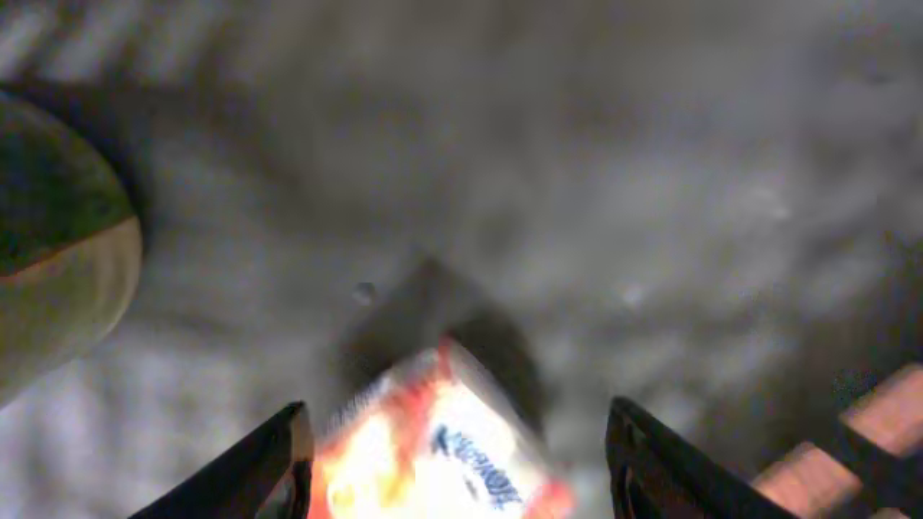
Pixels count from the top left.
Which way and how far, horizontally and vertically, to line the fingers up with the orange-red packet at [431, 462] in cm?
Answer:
left by 0.7 cm, then down by 2.3 cm
